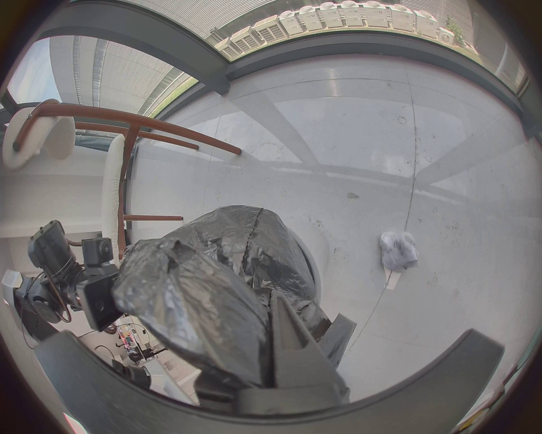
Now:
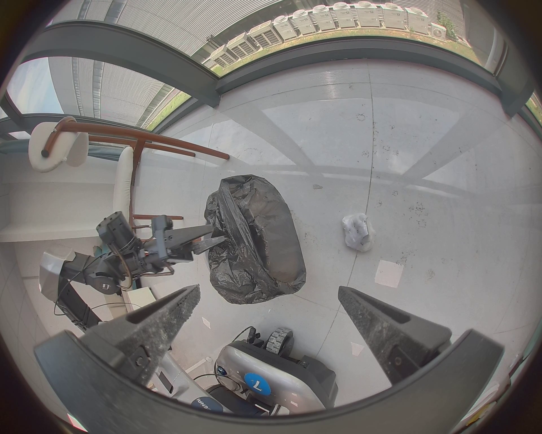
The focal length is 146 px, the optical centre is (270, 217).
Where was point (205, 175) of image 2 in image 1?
[209, 171]
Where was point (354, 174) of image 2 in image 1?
[396, 185]
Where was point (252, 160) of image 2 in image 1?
[270, 157]
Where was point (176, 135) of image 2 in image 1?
[178, 123]
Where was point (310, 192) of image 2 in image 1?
[343, 201]
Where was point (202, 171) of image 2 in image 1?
[207, 167]
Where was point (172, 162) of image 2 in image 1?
[171, 156]
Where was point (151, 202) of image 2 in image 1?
[148, 199]
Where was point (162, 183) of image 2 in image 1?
[160, 178]
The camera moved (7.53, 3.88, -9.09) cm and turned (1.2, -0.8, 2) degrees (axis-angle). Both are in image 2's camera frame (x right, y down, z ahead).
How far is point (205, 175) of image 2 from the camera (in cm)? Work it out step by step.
Match in image 1: (209, 171)
Lens distortion: small
Without the rotation = (209, 171) rotated by (-1.2, 0.8, -2) degrees = (210, 177)
Disparity in x = 210 - 205 = 5 px, too small to triangulate
Depth by eye ≈ 76.9 cm
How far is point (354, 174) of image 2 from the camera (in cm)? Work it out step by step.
Match in image 1: (396, 185)
Lens distortion: too large to triangulate
Depth by eye ≈ 39.0 cm
